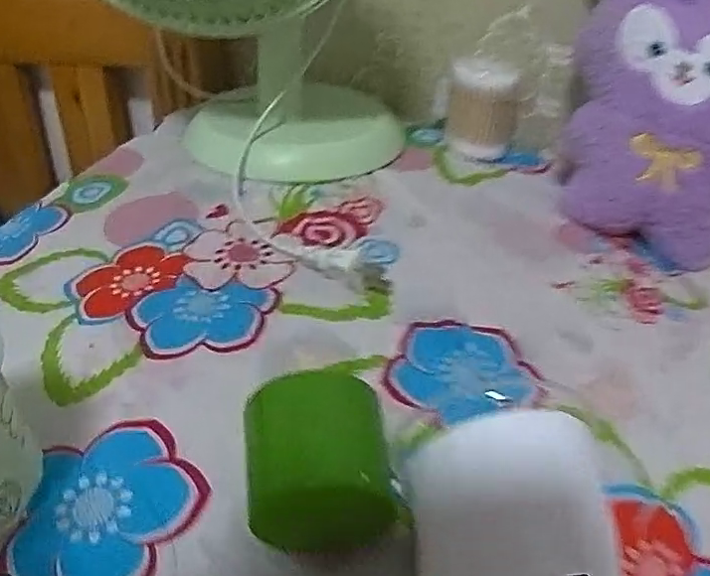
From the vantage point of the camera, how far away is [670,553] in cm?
21.4

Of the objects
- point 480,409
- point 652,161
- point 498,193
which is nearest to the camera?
point 480,409

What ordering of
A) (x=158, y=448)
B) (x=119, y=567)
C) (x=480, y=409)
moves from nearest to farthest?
(x=119, y=567), (x=158, y=448), (x=480, y=409)

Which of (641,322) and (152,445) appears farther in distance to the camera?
(641,322)

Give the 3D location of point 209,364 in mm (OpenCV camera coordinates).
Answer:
(-68, 36, 281)

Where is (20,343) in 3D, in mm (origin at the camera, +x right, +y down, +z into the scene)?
(-174, 23, 286)

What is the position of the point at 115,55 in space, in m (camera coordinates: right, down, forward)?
(-0.241, -0.257, 0.582)

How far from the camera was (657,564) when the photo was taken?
0.210 m

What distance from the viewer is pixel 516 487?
0.548 feet

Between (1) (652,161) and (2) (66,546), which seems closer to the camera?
(2) (66,546)

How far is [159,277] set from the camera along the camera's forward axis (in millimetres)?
333

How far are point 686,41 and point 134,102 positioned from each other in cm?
56.2

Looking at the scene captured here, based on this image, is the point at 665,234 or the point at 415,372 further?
the point at 665,234

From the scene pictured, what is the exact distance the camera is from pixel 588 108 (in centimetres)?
39.9

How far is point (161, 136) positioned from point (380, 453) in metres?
0.378

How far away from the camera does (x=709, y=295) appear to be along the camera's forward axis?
14.49 inches

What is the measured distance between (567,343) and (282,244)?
0.562 ft

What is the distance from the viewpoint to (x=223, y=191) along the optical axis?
414 millimetres

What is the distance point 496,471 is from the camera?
0.568ft

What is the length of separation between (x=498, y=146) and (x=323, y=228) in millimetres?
188

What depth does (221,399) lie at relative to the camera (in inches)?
10.38

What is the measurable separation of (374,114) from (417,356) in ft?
0.851

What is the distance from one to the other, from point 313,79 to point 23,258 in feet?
1.068
